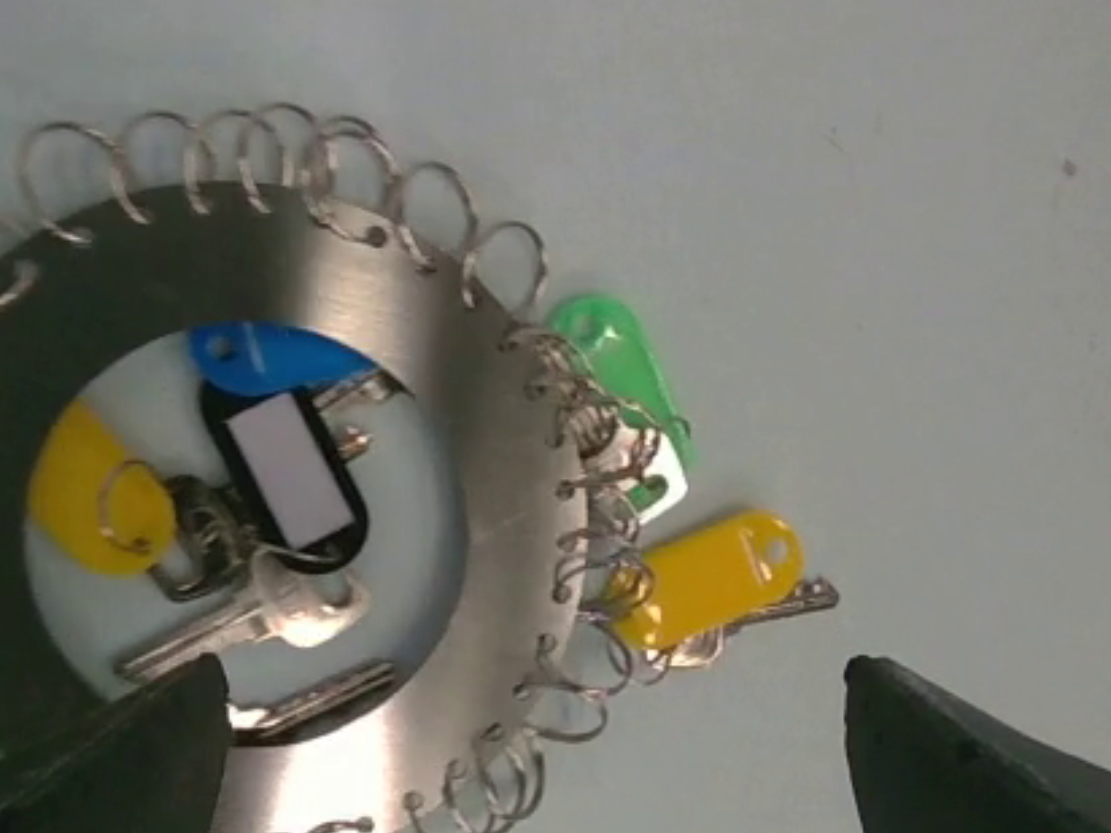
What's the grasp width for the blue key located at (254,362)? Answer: 1.4 centimetres.
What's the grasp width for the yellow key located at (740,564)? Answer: 2.2 centimetres.
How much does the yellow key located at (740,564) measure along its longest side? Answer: 4.5 centimetres.
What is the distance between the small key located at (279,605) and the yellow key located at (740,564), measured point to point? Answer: 10.6 centimetres.
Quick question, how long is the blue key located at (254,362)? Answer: 3.5 centimetres.
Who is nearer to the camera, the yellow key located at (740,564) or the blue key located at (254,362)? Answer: The blue key.
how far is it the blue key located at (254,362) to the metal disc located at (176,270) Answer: 2.3 centimetres.
